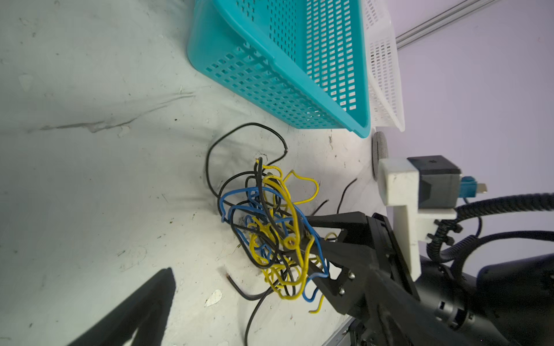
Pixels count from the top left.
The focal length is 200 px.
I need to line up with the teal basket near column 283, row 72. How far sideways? Probably 11 mm right.
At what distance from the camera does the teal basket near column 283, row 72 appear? Looks like 147 mm.
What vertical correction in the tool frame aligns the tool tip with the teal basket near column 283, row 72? It's 83 mm up in the gripper's frame.
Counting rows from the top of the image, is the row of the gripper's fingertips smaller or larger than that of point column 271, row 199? The row number is larger for the gripper's fingertips.
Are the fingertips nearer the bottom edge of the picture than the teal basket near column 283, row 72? Yes.
